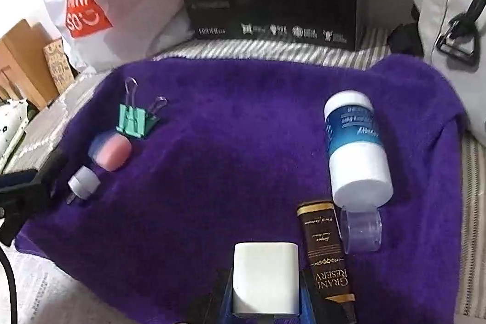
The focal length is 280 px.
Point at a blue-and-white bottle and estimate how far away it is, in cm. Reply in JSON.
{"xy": [355, 147], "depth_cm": 15.4}
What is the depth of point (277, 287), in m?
0.10
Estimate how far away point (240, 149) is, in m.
0.21
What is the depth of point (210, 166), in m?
0.21
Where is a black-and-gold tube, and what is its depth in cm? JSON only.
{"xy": [326, 251], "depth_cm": 15.3}
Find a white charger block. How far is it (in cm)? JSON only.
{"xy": [267, 277], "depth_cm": 10.6}
